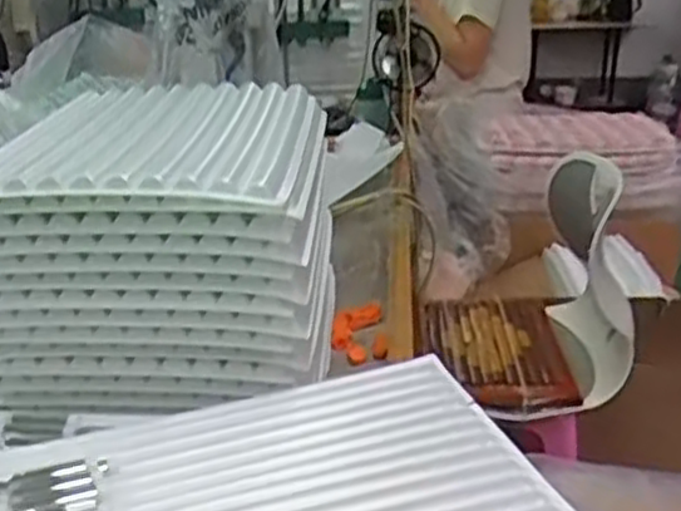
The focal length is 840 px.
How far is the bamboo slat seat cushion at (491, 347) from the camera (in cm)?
145.5
